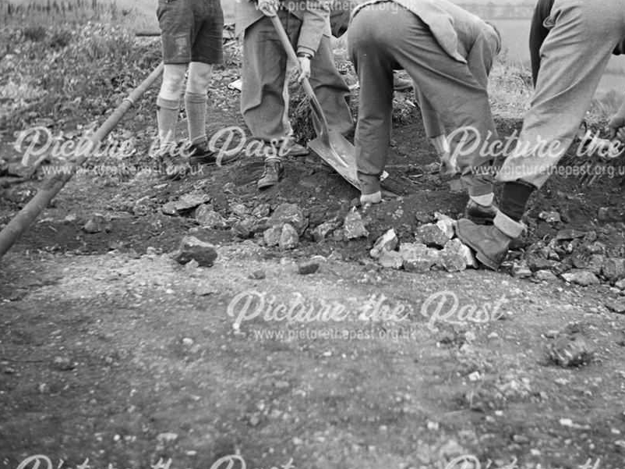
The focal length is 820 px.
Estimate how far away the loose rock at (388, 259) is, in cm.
365.4
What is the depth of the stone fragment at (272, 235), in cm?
394.5
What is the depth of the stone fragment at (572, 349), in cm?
285.2
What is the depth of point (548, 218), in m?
4.04
